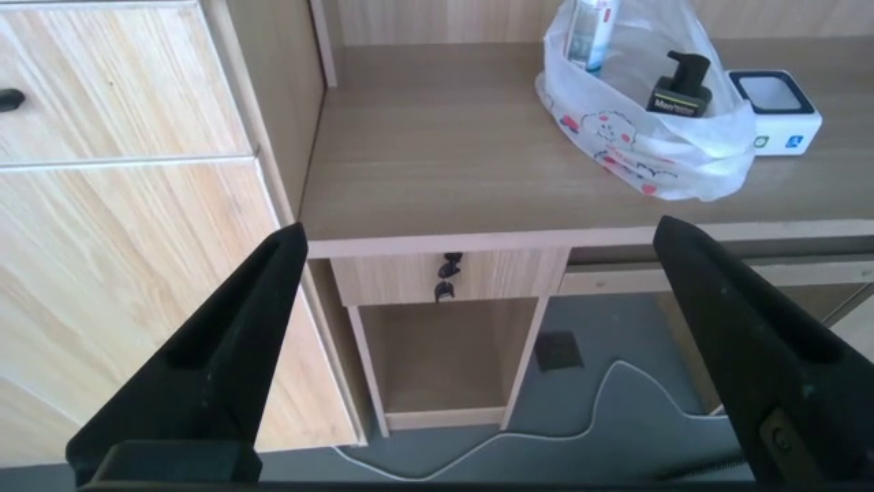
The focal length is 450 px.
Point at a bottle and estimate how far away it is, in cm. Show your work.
Location: (593, 22)
Edge pixels: (571, 28), (609, 37)
Apparent size = sqrt((609 - 571)^2 + (37 - 28)^2) = 39 px
Actual size: about 4.9 cm
Distance from the camera = focal length * actual size / apparent size = 450 * 4.9 / 39 = 56.5 cm
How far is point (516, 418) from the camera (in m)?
1.040
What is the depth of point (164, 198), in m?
0.423
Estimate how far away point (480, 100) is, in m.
0.652
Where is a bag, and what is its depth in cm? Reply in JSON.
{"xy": [680, 157], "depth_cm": 47.5}
